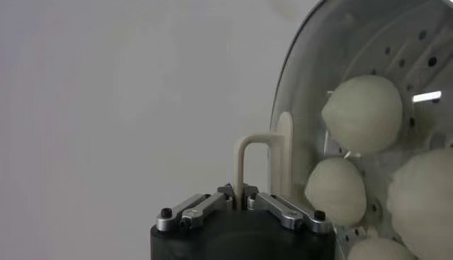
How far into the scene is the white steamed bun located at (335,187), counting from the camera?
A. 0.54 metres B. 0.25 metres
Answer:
B. 0.25 metres
